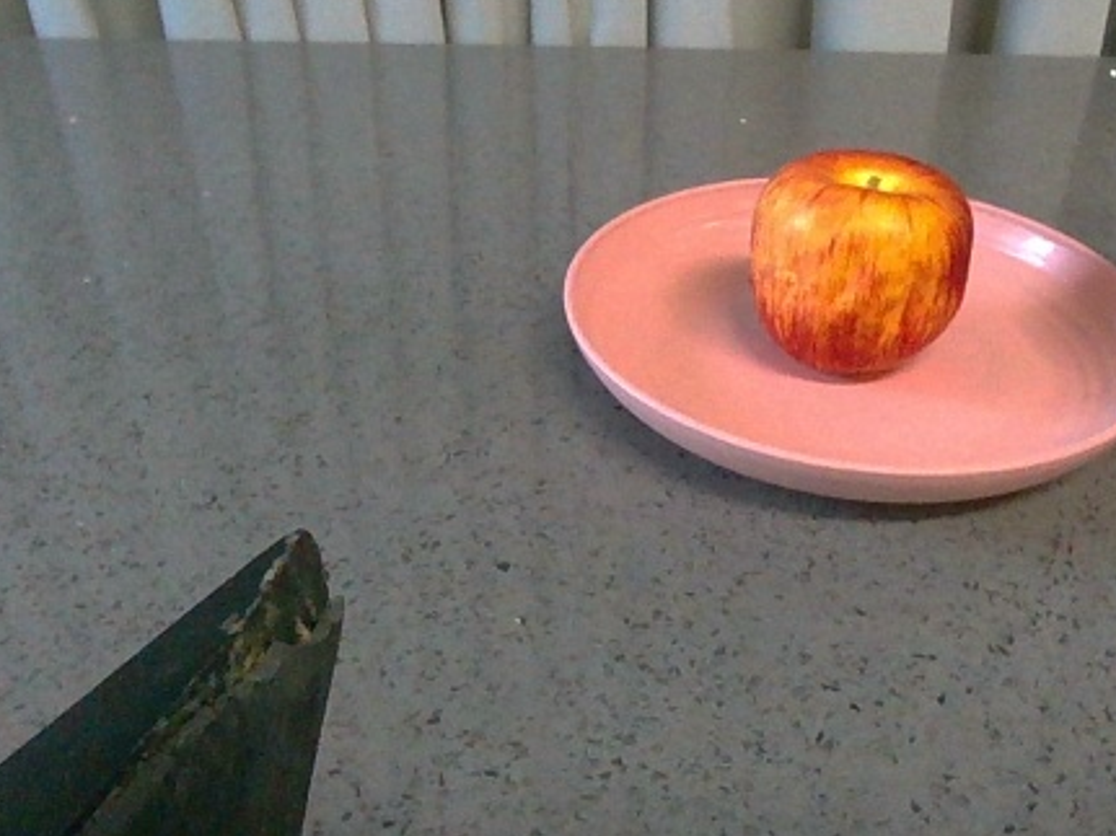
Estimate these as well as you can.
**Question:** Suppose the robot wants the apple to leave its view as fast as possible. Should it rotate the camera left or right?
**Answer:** left

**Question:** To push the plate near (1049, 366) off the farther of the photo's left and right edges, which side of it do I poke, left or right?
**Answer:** right

